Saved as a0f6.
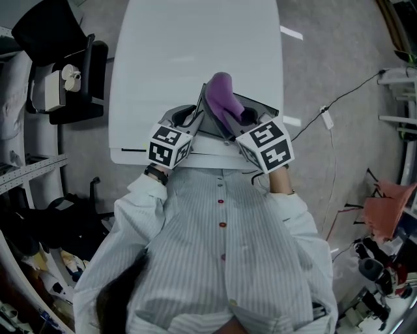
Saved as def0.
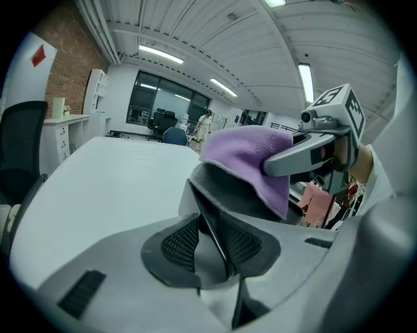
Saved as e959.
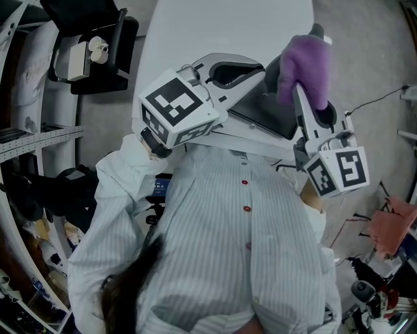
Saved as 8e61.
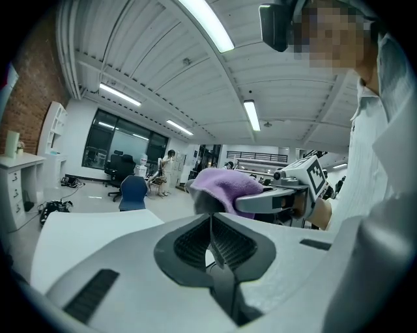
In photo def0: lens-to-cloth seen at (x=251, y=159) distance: 0.12 metres.
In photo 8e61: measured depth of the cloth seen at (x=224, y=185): 0.17 metres.
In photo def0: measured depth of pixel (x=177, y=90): 3.78 metres.
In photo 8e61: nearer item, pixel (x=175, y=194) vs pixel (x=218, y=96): Pixel (x=218, y=96).
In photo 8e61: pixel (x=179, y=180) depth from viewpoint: 5.06 metres.
